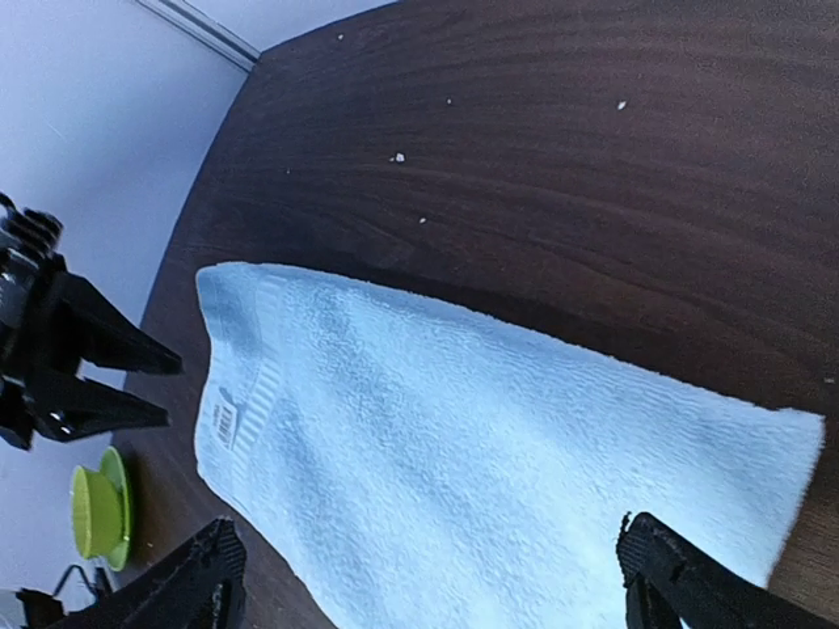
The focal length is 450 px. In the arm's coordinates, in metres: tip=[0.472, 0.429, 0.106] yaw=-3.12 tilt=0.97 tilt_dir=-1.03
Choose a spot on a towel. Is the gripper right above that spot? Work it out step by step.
Towel: at (443, 461)
Spot straight below the gripper: (548, 520)
Error right in the image ≈ -0.044 m
Error up in the image ≈ 0.025 m
Image right, in the arm's axes = (cos(yaw), sin(yaw)) = (cos(-3.12), sin(-3.12)) = (-1.000, -0.022)
Image up, in the arm's axes = (-sin(yaw), cos(yaw)) = (0.022, -1.000)
Move = error right × image right + error up × image up = -0.044 × (-1.000, -0.022) + 0.025 × (0.022, -1.000) = (0.045, -0.024) m
Target = tip + move = (0.472, 0.429) + (0.045, -0.024) = (0.517, 0.405) m
Length of the move = √(0.045² + (-0.024)²) = 0.051 m
Lined up (within 0.02 m)? 0.051 ≥ 0.02, so no
